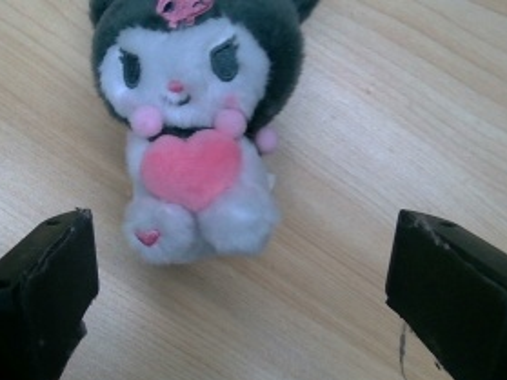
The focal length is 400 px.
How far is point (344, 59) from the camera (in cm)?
17.3
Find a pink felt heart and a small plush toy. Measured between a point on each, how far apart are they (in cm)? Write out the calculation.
Pink felt heart: pixel (189, 168), depth ≈ 11.8 cm
Small plush toy: pixel (198, 59), depth ≈ 12.0 cm
Gap across the image ≈ 3.3 cm
Depth gap = 12.0 − 11.8 = 0.2 cm
Total distance = √(gap across the image² + depth gap²) = √(3.3² + 0.2²) = 3.3 cm
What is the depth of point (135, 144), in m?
0.127
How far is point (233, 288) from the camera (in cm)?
17.1
